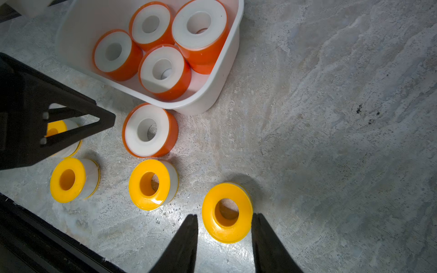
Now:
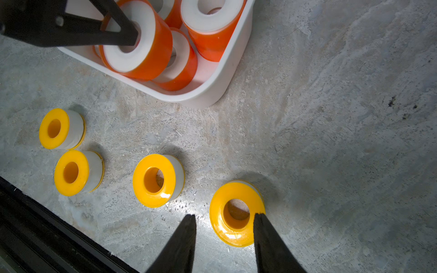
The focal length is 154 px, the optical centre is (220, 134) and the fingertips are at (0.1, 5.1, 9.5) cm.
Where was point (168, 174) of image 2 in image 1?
[163, 179]
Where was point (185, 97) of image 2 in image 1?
[181, 104]
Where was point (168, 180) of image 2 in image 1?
[163, 185]
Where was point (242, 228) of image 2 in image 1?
[232, 226]
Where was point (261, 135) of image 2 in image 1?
[248, 140]
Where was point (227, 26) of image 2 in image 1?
[214, 42]
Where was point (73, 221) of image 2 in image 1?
[67, 229]
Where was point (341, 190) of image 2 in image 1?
[320, 188]
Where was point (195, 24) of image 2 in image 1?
[186, 42]
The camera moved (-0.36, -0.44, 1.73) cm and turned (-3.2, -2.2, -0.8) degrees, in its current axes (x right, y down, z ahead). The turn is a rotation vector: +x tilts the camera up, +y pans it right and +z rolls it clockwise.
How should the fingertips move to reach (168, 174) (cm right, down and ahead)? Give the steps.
Same point in image 1: (163, 179)
Lens distortion: small
Without the rotation = (163, 179) rotated by (3.2, 2.2, 0.8) degrees = (170, 169)
Disparity in y = 169 - 174 = -5 px, too small to triangulate
Estimated depth: about 17.6 cm
Right of the camera: about -6.1 cm
Down from the camera: about 4.3 cm
From the fingertips = (right, down, depth) - fingertips = (-6.1, 4.3, 17.6) - (0.1, 5.1, 9.5) = (-6.2, -0.8, 8.1) cm
Between the fingers? no
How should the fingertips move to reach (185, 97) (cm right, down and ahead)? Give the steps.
Same point in image 1: (181, 104)
Lens distortion: small
Without the rotation = (181, 104) rotated by (3.2, 2.2, 0.8) degrees = (187, 95)
Disparity in x = 187 - 185 = 2 px, too small to triangulate
Estimated depth: about 13.7 cm
Right of the camera: about -3.1 cm
Down from the camera: about -3.1 cm
From the fingertips = (right, down, depth) - fingertips = (-3.1, -3.1, 13.7) - (0.1, 5.1, 9.5) = (-3.2, -8.2, 4.2) cm
Between the fingers? no
